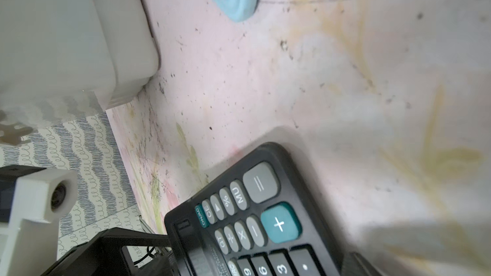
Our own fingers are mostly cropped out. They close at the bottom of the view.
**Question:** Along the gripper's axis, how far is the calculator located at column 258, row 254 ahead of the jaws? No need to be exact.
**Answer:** 1 inch

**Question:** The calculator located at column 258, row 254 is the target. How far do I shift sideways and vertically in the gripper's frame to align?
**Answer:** 2 mm to the right, 29 mm down

